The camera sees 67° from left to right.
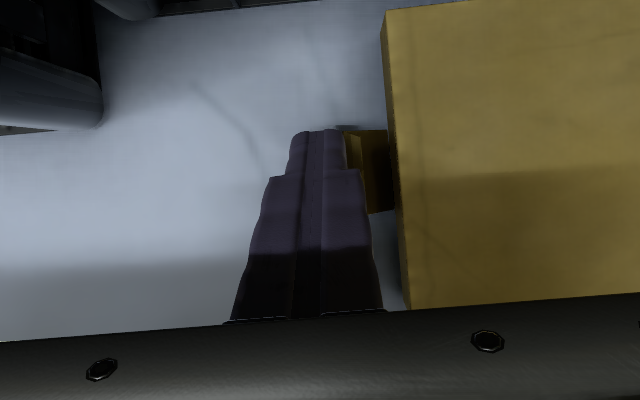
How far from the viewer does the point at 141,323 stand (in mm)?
243

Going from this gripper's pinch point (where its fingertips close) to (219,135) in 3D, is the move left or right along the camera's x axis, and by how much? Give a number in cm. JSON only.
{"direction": "left", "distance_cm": 4.9}

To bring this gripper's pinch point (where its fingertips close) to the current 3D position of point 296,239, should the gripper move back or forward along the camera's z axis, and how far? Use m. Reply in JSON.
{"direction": "back", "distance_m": 0.085}

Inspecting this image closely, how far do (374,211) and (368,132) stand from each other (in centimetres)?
3.6

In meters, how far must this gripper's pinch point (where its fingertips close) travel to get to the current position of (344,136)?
0.014

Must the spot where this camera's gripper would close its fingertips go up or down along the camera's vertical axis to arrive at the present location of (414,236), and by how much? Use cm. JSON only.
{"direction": "down", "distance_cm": 3.4}

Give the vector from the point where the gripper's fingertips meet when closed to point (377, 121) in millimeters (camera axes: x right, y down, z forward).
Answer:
(27, -19, 21)

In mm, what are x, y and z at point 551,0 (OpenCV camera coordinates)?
(90, -77, 187)

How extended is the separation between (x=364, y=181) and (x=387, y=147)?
0.030 metres

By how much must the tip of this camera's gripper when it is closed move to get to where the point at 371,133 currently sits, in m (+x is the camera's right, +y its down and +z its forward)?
(0.023, -0.012, 0.012)

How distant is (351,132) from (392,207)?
1.70 inches

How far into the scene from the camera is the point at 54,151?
239mm

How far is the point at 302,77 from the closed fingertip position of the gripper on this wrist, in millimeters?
46

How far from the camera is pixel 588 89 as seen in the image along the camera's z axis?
0.189 m

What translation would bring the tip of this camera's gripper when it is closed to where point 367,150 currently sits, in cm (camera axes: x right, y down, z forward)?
(2.1, -0.4, 1.0)

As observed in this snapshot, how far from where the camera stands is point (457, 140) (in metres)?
0.193

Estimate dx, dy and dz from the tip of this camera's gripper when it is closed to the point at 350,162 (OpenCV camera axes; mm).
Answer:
(13, 2, 0)

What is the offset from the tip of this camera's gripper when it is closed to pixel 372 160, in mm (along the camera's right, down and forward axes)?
(24, 1, 12)

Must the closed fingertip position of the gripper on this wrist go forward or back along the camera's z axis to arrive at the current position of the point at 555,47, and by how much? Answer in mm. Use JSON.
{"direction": "back", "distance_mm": 19}

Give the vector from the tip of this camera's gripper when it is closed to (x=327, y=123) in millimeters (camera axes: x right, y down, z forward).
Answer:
(4, -18, 23)
